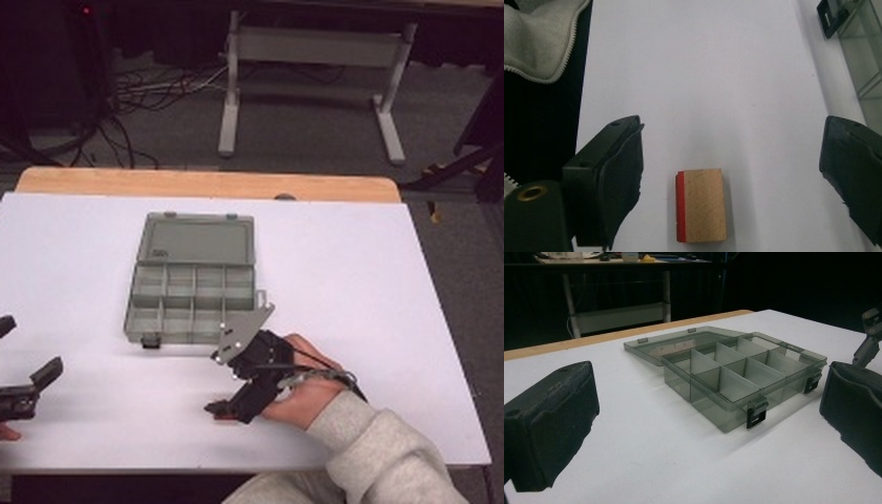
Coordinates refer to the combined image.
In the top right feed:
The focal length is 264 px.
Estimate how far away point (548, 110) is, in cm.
24.0
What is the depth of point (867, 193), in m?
0.07
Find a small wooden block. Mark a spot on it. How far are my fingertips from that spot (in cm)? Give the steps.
Where the fingertips would meet: at (730, 129), depth ≈ 11.2 cm
Small wooden block: at (700, 205), depth ≈ 13.2 cm
Forward = object depth - fingertip depth = 13.2 - 11.2 = 2.0 cm
Right of the fingertips ≈ -1.4 cm
Down from the fingertips ≈ 3.9 cm
Total distance = √(forward² + right² + down²) = √(2.0² + (-1.4)² + 3.9²) = 4.6 cm
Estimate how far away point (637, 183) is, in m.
0.09
